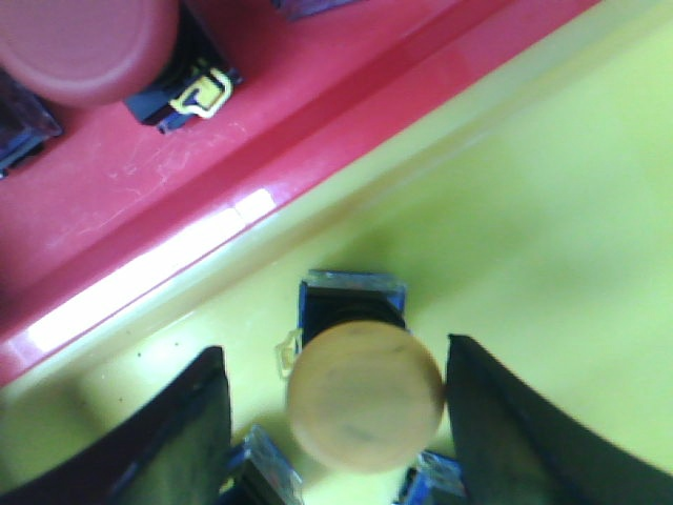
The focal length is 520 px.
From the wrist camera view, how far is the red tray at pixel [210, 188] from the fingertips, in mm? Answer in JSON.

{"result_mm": 84}

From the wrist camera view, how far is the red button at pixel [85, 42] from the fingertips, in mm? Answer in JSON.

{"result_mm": 89}

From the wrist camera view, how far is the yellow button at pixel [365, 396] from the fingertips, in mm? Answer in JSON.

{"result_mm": 9}

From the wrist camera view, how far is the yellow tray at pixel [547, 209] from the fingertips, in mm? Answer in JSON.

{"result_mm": 117}

